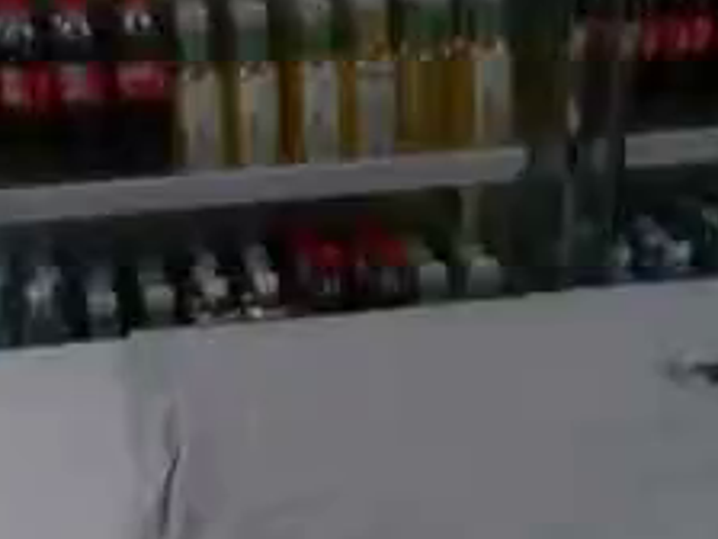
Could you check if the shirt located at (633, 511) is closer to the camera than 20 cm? no
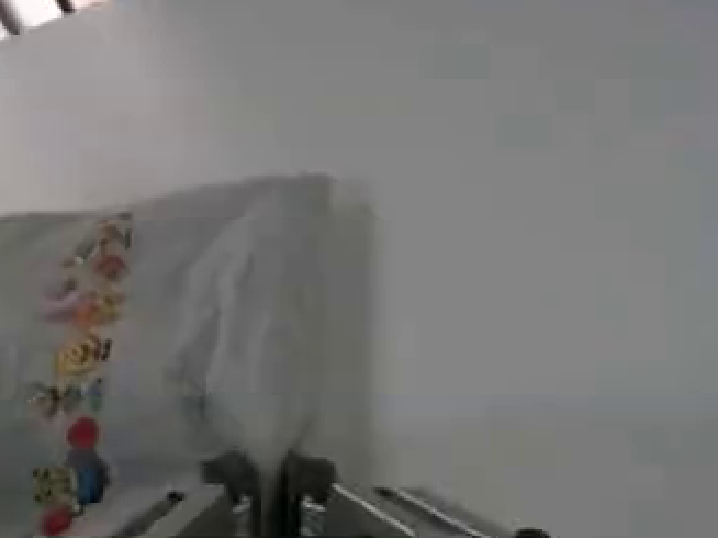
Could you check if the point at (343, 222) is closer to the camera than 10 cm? no
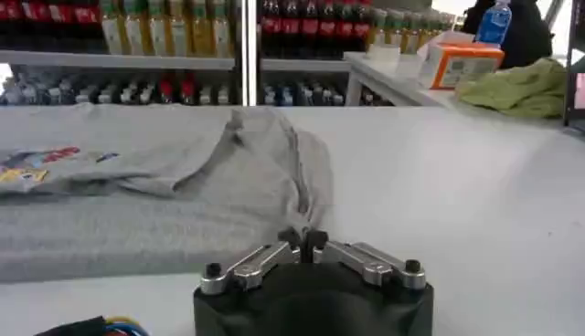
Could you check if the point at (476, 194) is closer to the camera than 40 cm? yes
